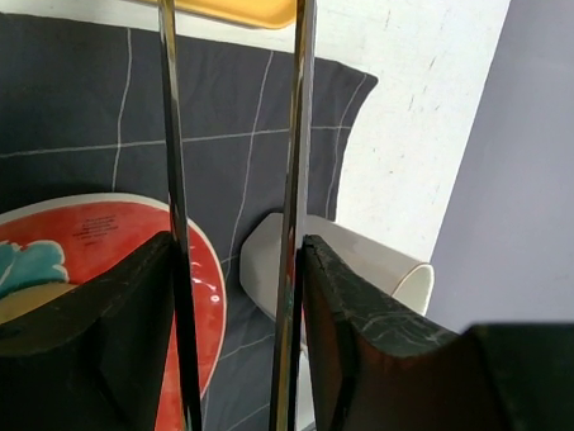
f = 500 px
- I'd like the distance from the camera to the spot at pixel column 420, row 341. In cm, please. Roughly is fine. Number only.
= 7
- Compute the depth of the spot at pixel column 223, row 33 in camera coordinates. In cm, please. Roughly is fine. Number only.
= 26
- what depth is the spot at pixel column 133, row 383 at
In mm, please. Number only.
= 104
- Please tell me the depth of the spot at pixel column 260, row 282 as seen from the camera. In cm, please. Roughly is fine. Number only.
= 33
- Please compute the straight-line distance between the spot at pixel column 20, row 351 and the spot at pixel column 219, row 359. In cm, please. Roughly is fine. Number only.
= 33
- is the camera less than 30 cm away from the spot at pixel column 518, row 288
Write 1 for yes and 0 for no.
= 0
